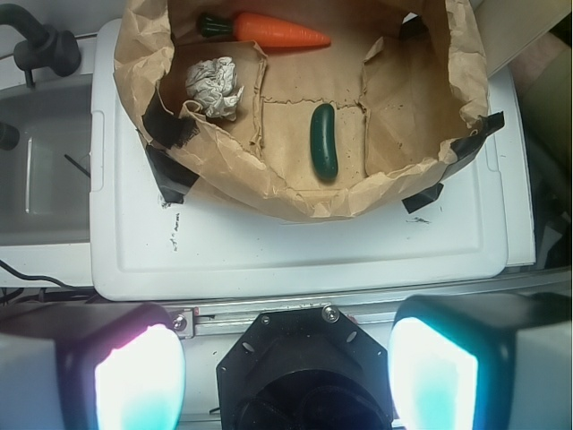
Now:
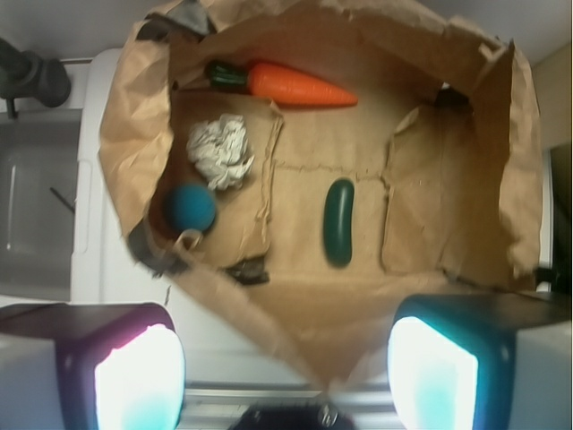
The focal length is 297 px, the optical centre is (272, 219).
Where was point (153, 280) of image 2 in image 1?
[163, 209]
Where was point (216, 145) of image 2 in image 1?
[210, 79]
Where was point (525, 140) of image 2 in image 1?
[461, 25]
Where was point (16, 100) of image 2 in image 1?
[34, 71]
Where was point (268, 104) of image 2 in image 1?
[252, 45]
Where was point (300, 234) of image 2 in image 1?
[291, 157]
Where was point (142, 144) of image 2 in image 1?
[150, 54]
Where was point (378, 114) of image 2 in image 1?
[350, 51]
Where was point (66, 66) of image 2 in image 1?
[77, 40]
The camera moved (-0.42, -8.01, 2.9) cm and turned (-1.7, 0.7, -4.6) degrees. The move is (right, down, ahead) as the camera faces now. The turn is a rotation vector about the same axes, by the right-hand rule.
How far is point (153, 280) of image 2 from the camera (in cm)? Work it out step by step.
Match in image 1: (163, 209)
Lens distortion: small
With the camera's turn undone = (163, 209) rotated by (1.7, -0.7, 4.6) degrees = (160, 191)
Disparity in y = 191 - 280 = -89 px
Pixels from centre = 191 - 219 = -28 px
Depth = (focal length × move down - pixels from centre × move ahead) / disparity = (297 × (-8.01) - (-28) × 2.9) / (-89) = (-2378.97 - (-81.2)) / (-89) = -2297.77 / (-89) = 25.8 cm
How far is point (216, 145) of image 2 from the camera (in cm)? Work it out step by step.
Match in image 1: (210, 79)
Lens distortion: small
With the camera's turn undone = (210, 79) rotated by (1.7, -0.7, 4.6) degrees = (217, 63)
Disparity in y = 63 - 145 = -82 px
Pixels from centre = 63 - 219 = -156 px
Depth = (focal length × move down - pixels from centre × move ahead) / disparity = (297 × (-8.01) - (-156) × 2.9) / (-82) = (-2378.97 - (-452.4)) / (-82) = -1926.57 / (-82) = 23.5 cm
